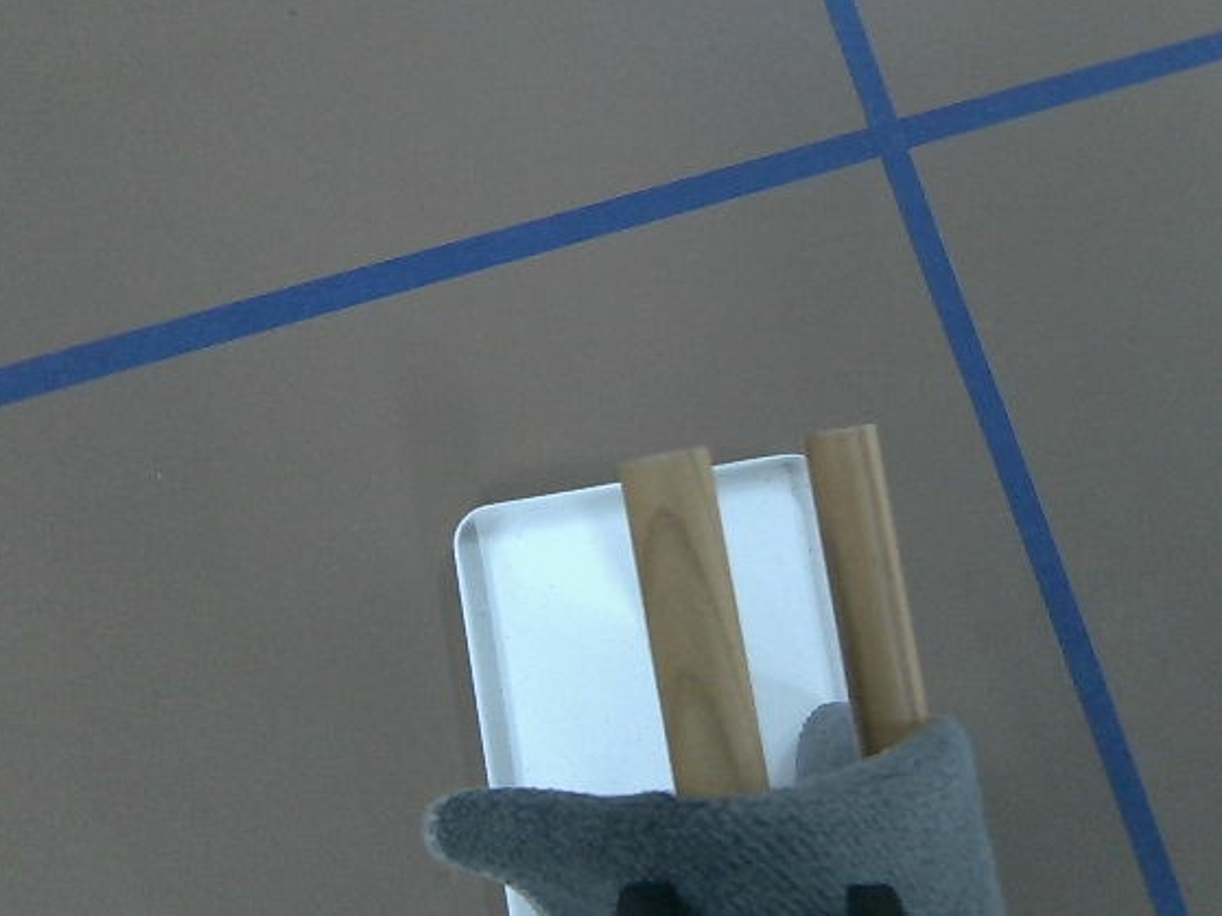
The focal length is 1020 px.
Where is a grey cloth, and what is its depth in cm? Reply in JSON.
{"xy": [893, 818], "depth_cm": 15.9}
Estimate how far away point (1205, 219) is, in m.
0.345
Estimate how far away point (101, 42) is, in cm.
28.1
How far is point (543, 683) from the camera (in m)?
0.280
